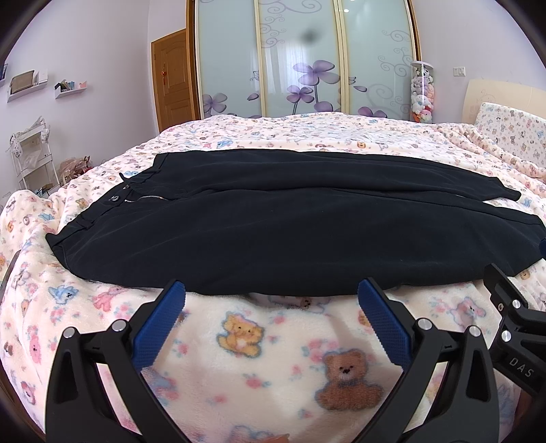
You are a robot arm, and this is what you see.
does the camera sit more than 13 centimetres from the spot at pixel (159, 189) yep
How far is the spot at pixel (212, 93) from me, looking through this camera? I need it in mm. 1962 millimetres
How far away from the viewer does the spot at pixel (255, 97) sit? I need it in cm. 193.7 centimetres
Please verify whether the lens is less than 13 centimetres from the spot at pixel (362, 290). yep
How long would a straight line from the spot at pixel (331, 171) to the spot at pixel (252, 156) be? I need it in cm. 17.7 centimetres
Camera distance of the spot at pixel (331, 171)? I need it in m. 0.288 metres
